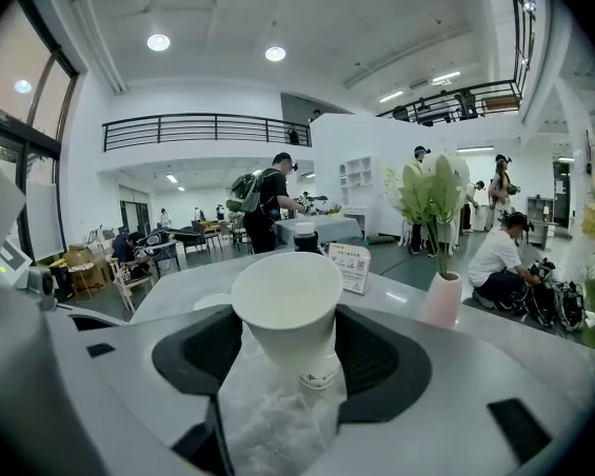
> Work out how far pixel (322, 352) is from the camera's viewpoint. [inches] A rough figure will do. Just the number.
4
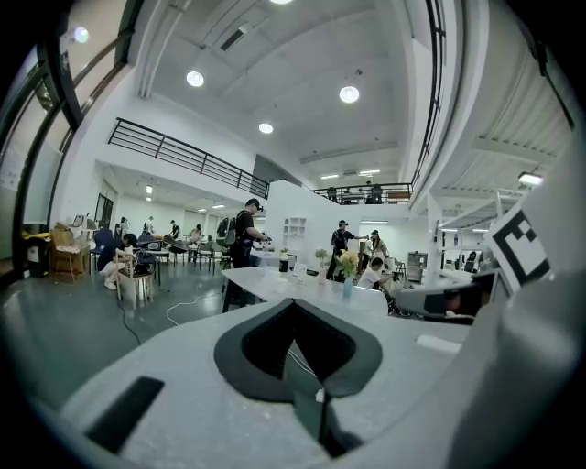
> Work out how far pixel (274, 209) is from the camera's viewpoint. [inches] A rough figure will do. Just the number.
219
